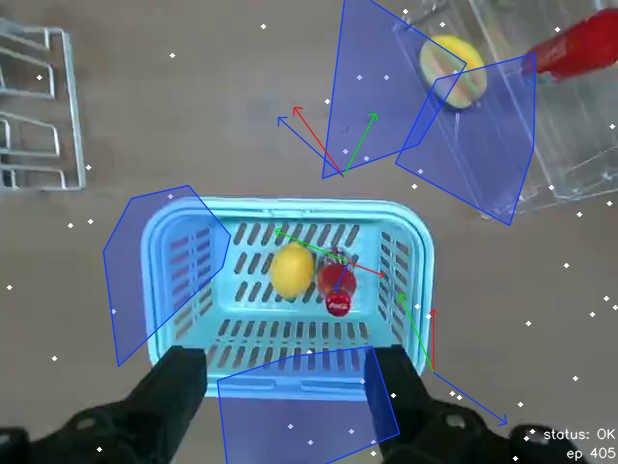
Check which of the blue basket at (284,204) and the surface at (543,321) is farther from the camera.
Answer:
surface at (543,321)
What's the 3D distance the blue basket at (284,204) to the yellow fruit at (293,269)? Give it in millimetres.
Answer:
156
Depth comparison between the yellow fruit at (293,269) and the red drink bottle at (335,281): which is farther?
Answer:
yellow fruit
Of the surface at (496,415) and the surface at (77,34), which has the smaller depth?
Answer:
surface at (77,34)
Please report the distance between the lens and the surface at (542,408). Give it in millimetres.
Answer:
632
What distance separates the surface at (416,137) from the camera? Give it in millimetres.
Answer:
555
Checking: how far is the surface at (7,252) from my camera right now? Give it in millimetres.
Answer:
602
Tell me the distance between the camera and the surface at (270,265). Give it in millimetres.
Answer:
597
